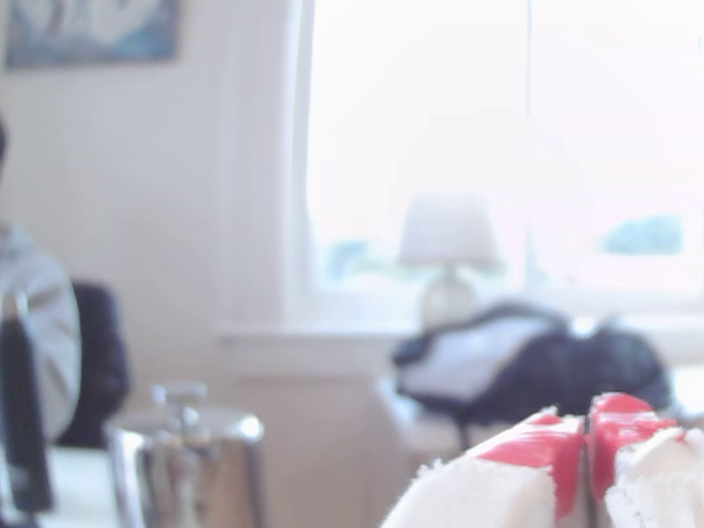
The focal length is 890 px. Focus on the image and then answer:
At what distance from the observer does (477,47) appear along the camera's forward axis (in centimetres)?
180.3

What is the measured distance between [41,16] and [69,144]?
0.312m

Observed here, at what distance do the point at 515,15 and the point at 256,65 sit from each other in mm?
562

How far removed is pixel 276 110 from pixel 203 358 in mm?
532

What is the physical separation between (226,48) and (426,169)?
0.499 m

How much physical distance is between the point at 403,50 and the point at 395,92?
3.63 inches

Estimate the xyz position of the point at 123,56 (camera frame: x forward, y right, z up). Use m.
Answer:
(1.778, -0.511, 0.439)

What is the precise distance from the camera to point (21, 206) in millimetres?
1789

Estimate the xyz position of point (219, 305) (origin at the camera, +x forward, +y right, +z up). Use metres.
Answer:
(1.789, -0.277, -0.086)

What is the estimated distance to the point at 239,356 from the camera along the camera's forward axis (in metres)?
1.778

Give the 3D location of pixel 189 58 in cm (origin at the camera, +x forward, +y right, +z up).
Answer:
(178.0, -35.7, 42.8)

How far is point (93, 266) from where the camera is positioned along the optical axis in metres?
1.787

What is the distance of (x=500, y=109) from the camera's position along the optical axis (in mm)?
1808

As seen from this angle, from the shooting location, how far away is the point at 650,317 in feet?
5.996

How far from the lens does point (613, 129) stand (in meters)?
1.818

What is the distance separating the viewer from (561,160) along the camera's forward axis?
1817mm

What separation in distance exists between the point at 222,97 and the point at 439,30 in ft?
1.571

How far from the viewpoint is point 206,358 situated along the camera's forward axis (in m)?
1.787
